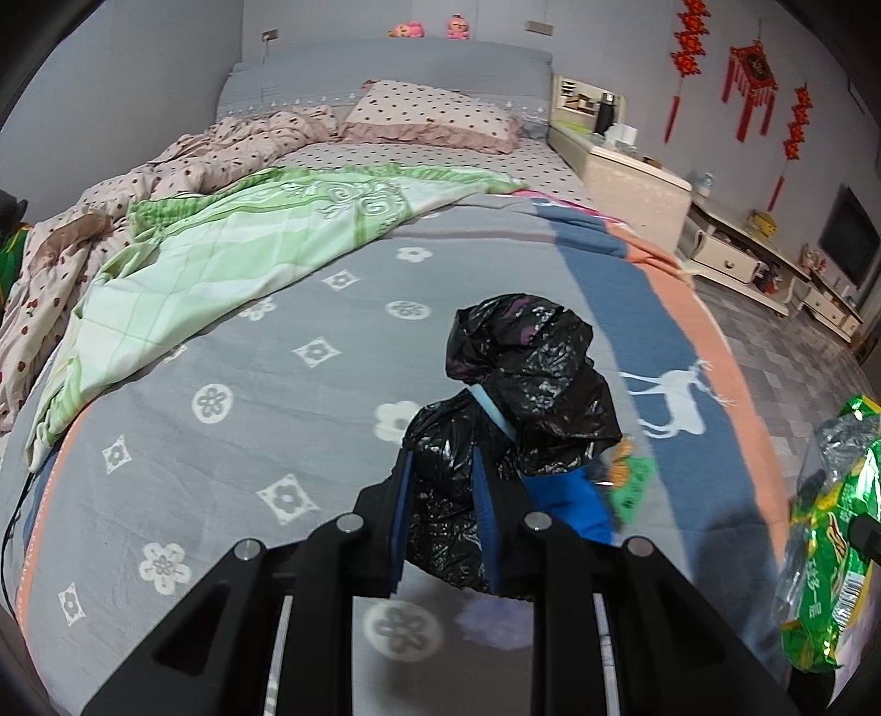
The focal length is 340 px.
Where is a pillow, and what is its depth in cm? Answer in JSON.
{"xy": [392, 110], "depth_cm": 114.4}
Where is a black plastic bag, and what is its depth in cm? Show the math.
Location: (521, 346)
Edges: (422, 409), (569, 471)
Apparent span = sqrt((569 - 422)^2 + (471 - 409)^2) = 160 px
Physical span ≈ 6.2 cm
Distance from the camera = focal length * physical span / apparent span = 340 * 6.2 / 160 = 13.2 cm
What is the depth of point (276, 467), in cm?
24.4
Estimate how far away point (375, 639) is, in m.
0.161
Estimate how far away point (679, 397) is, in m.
0.295
